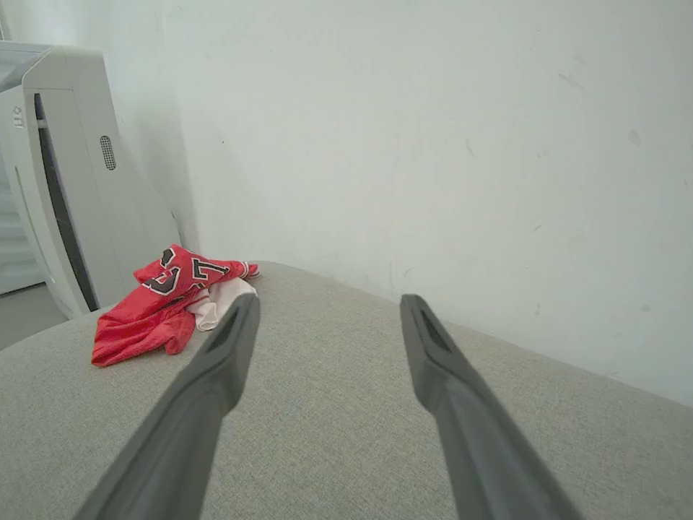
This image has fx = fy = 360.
spatial distance the point at (89, 188) to the point at (445, 151) (mm): 882
the point at (122, 383) / the point at (674, 47) distance (mm): 693
distance from camera to the point at (398, 107) (mm): 619
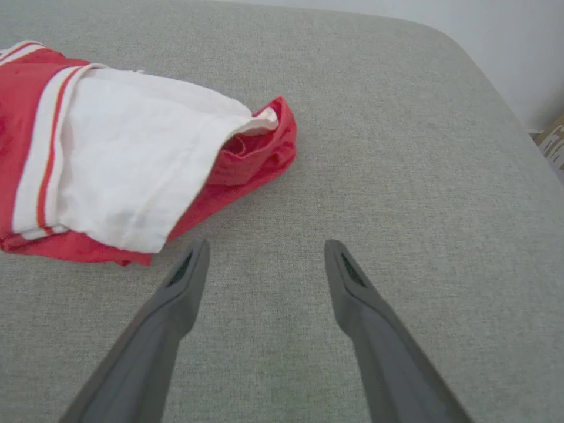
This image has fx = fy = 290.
spatial distance the point at (179, 301) to the point at (383, 118) (mm): 238
the point at (331, 46) / the point at (558, 232) distance (mm): 270
distance from camera to the point at (534, 274) (mm): 200
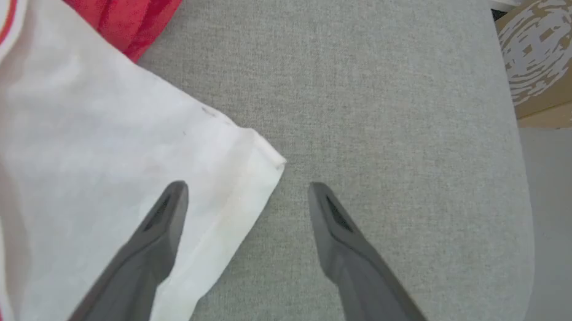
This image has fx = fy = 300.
spatial distance the point at (368, 109) to the cardboard box seen at (564, 48) (mm): 676
the point at (359, 259) / the point at (512, 217) distance (mm): 201
distance from camera to the cardboard box seen at (564, 48) (mm): 627
